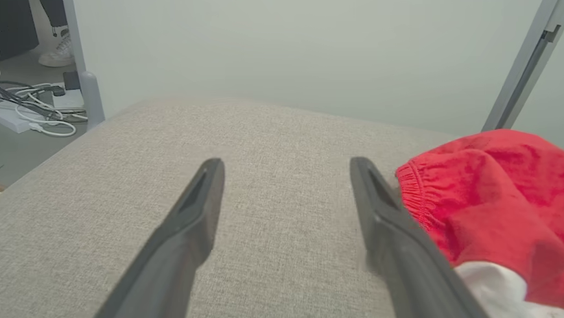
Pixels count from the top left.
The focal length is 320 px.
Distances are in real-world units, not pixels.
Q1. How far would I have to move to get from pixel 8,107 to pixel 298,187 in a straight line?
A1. About 1308 mm apart.

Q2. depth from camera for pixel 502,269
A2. About 150 mm.

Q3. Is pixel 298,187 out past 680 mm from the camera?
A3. no

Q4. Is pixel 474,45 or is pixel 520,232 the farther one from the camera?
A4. I think pixel 474,45.

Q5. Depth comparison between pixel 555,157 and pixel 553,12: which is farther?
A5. Pixel 553,12 is deeper.

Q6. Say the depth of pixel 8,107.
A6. Somewhere near 1124 mm.

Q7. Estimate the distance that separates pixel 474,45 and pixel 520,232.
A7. Approximately 613 mm.

